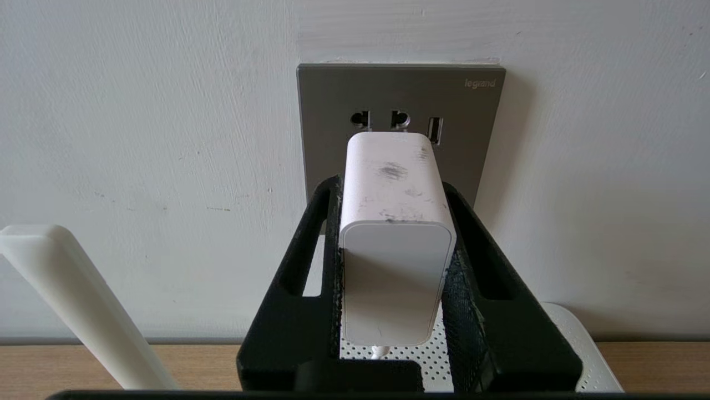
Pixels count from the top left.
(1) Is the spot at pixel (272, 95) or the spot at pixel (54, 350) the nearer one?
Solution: The spot at pixel (272, 95)
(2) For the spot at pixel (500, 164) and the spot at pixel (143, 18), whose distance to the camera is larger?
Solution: The spot at pixel (500, 164)
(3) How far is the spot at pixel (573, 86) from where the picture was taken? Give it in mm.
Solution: 154mm
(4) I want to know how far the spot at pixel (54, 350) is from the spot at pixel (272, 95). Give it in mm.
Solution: 243mm
